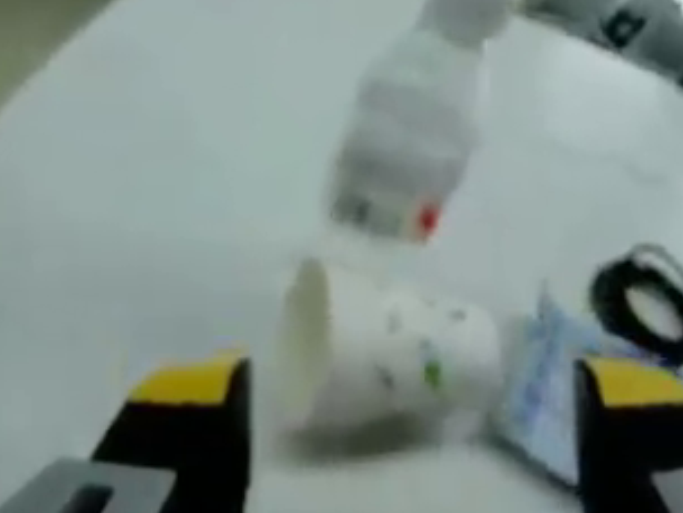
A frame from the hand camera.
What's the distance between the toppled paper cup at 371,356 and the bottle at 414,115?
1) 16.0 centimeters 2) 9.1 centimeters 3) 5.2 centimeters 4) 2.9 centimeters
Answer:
2
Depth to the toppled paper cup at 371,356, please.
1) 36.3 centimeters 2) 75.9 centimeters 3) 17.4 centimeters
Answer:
3
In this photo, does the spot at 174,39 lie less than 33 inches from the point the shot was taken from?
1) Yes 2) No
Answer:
1
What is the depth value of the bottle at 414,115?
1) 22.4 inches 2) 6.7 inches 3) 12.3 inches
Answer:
2
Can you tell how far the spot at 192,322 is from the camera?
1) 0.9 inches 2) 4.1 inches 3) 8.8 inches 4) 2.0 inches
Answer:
3
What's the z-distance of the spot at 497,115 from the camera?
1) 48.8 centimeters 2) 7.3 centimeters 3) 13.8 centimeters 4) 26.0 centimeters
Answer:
1
